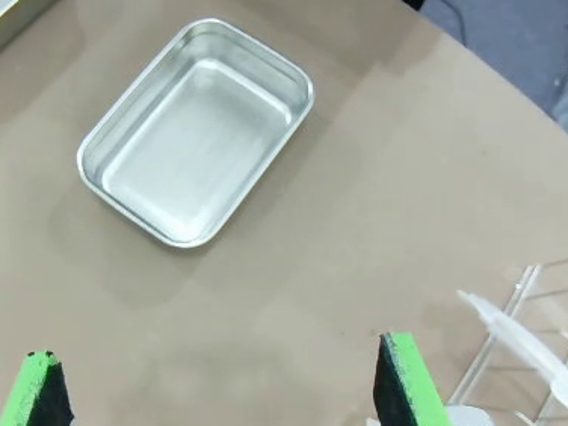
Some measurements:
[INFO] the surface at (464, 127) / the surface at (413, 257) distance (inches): 6
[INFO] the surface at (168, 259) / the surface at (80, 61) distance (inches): 8
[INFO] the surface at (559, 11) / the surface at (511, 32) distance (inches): 12
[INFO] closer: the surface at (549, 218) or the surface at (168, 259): surface at (168, 259)
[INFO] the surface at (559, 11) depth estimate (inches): 71
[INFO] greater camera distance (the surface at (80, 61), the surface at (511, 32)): surface at (511, 32)
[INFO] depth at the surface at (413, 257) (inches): 19
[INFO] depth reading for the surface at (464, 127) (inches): 21
